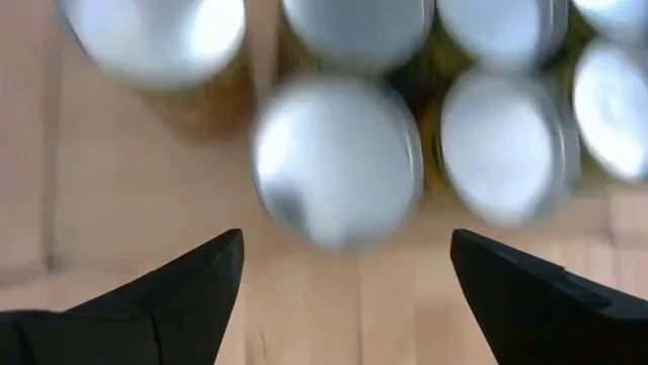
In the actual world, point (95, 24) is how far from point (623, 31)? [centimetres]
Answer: My estimate is 24.1 cm.
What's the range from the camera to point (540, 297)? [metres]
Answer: Roughly 0.069 m.
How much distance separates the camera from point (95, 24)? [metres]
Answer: That's 0.121 m.
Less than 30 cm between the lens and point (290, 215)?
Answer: yes
